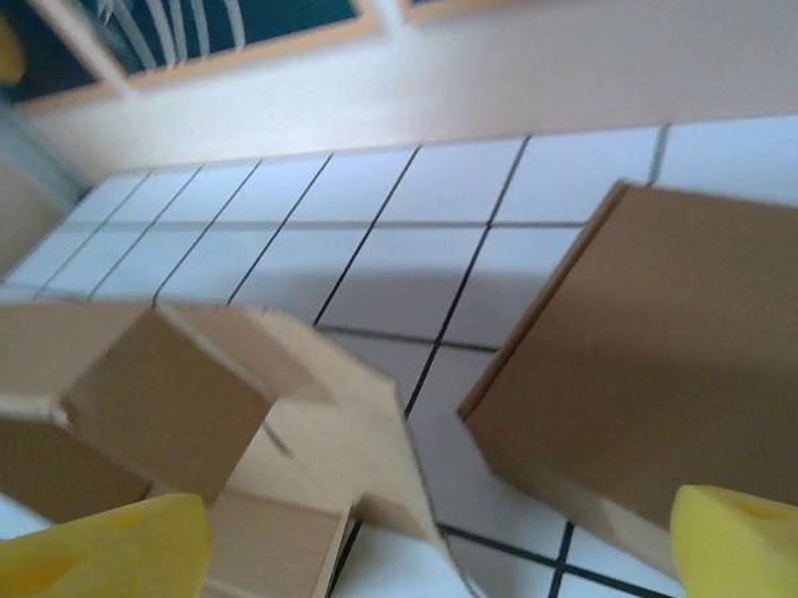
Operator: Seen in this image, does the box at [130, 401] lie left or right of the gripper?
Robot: left
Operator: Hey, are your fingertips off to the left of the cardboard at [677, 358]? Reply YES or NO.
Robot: YES
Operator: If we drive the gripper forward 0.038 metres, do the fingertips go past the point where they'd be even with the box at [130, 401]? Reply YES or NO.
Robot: NO
